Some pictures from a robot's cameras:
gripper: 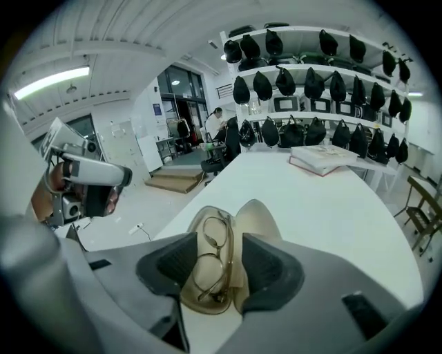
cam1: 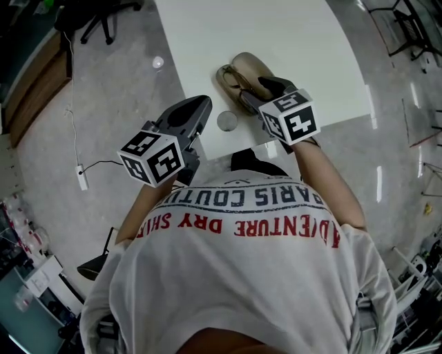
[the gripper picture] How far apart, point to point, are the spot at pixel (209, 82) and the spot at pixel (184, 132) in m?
Approximately 3.46 m.

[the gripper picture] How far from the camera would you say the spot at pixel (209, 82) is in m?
I'd estimate 4.37 m.

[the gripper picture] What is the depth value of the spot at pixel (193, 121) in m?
Maybe 4.49 m.

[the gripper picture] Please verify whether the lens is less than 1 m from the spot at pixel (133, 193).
no

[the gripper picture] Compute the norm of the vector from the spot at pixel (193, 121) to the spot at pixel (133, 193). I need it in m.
They're about 4.02 m apart.

